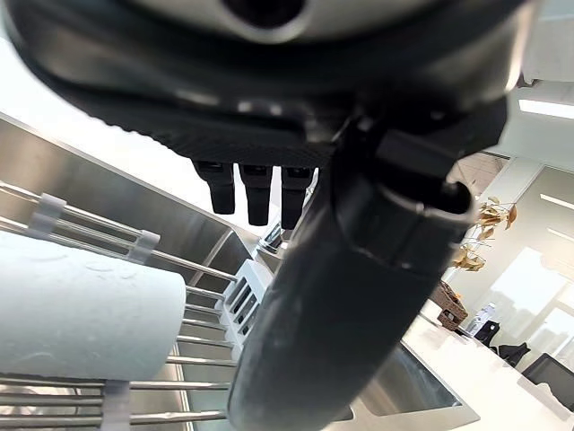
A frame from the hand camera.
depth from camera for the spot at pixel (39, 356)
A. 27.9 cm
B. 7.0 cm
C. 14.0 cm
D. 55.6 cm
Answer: C
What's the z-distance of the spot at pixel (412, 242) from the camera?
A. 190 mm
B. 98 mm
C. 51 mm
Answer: C
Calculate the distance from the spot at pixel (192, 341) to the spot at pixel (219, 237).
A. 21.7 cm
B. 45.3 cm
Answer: A
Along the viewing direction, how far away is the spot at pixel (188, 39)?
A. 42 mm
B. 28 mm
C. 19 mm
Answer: A
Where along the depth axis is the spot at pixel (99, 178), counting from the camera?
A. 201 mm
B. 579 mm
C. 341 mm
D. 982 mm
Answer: C
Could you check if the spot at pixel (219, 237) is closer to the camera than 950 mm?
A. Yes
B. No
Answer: A
